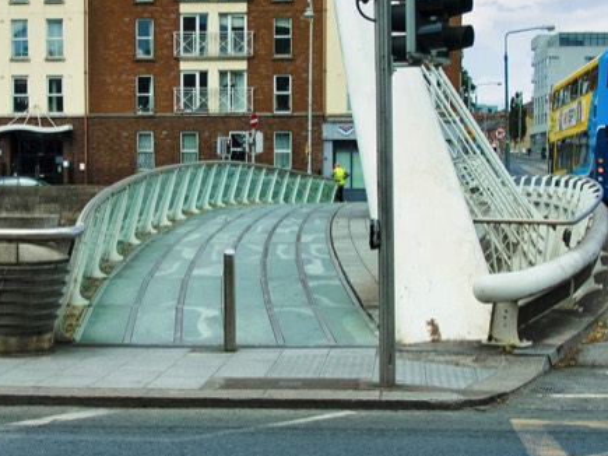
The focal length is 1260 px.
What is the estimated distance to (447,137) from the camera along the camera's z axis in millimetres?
15203

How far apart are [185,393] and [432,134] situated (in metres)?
4.02

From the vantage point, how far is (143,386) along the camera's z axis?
33.5 ft

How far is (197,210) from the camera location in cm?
2785

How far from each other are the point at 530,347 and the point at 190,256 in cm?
787

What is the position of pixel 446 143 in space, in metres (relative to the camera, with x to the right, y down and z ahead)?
(1.50, -0.88, 13.29)

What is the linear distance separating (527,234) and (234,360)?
479 centimetres

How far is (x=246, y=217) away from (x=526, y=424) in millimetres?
18104

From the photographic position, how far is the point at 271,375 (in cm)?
1084

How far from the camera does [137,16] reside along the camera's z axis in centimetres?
6447

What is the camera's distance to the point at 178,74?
2530 inches

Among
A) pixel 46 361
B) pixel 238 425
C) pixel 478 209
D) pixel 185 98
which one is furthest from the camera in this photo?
pixel 185 98

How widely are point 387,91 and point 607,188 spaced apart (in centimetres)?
2461

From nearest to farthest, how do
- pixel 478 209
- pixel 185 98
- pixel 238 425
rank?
pixel 238 425 → pixel 478 209 → pixel 185 98

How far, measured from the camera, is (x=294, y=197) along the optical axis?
42125mm

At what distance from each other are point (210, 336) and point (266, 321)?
997mm

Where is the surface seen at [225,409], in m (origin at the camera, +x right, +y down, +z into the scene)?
(-0.60, 1.39, 9.62)

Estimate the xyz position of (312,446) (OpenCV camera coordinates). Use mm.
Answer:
(53, 1393, 7967)

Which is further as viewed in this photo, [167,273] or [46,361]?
[167,273]

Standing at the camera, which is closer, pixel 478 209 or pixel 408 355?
pixel 408 355

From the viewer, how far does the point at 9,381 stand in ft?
34.4

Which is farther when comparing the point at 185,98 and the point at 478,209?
the point at 185,98

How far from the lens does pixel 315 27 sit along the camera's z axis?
63.3m
